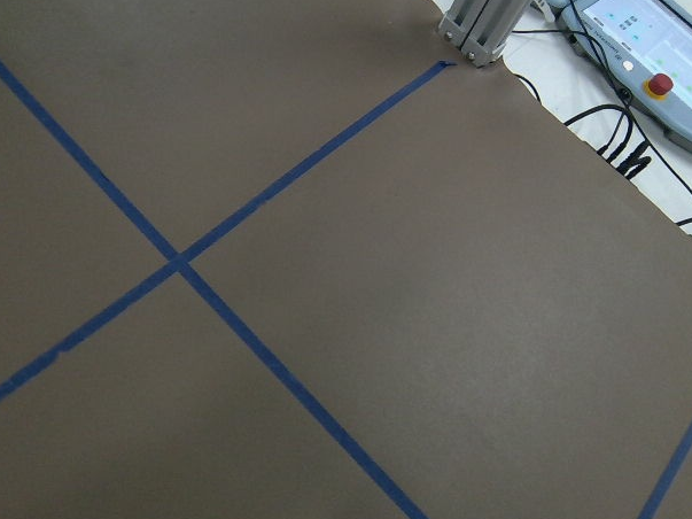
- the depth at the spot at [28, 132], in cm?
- 42.0cm
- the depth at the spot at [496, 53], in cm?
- 54.7cm
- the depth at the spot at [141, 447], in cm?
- 35.2cm
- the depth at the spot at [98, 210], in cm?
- 40.8cm
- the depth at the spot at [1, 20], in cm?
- 45.5cm
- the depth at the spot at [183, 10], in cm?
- 50.5cm
